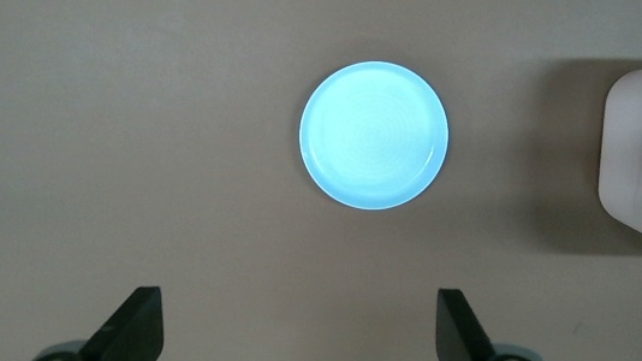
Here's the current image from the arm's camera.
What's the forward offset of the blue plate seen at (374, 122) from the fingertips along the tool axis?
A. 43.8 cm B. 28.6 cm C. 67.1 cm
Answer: A
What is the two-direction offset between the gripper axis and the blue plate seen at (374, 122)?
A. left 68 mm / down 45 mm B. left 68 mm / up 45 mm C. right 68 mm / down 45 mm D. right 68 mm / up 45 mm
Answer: D
